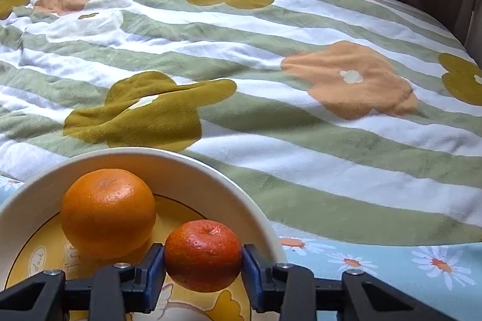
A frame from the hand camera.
Q1. How much distance separates the camera from the small red fruit near (x=202, y=251)? Answer in a sentence.
A1. The camera sees the small red fruit near (x=202, y=251) at a depth of 12.9 centimetres.

Q2. teleop here, will the small red fruit near (x=202, y=251) fit between the pads at 6.2 centimetres open?
A2. yes

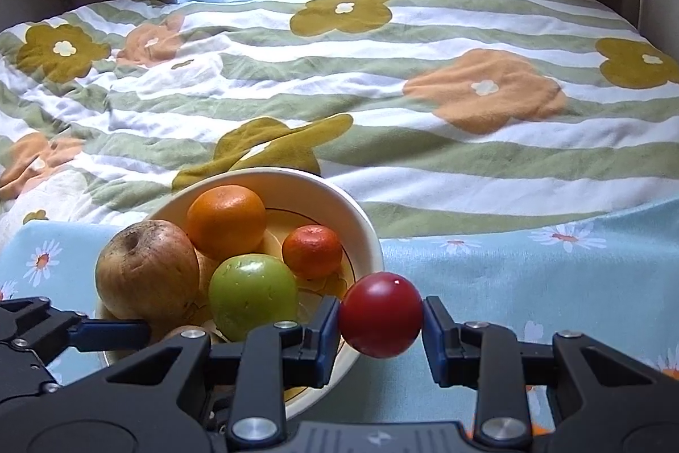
Q3. How much distance separates the camera from the green apple? Answer in a sentence.
A3. The camera sees the green apple at a depth of 22.3 centimetres.

Q4. teleop here, will the red cherry tomato fit between the pads at 1 centimetre open?
A4. no

